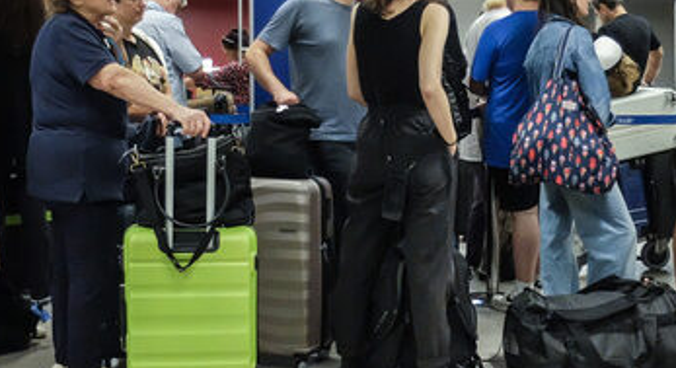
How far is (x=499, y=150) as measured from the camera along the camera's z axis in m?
4.75

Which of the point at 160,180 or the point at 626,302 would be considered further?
the point at 626,302

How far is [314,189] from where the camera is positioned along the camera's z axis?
3819 millimetres

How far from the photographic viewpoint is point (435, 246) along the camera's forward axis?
11.0 ft

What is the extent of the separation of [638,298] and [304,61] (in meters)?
1.49

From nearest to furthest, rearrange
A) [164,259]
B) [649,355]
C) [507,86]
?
[164,259]
[649,355]
[507,86]

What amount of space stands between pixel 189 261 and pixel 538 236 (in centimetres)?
236

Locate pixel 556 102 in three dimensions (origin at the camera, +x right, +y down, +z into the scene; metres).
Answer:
(0.81, -0.30, 4.00)

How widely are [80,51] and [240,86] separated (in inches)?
147

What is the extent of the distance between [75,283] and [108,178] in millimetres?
358

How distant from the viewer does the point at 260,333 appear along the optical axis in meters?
3.96

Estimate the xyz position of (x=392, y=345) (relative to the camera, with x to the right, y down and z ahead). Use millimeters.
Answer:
(180, 534, 3566)

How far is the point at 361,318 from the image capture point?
3.53m

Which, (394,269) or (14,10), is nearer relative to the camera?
(394,269)

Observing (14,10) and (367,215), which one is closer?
(367,215)

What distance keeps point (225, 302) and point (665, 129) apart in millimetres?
3504

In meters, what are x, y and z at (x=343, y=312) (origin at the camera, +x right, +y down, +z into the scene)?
(0.02, 0.42, 3.52)

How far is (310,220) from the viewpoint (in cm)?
383

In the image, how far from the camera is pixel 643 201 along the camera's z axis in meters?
6.59

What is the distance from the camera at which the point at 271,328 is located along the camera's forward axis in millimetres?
3938

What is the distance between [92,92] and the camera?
332 centimetres

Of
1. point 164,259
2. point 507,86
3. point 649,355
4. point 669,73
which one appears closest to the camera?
point 164,259

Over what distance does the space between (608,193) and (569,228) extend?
30 cm
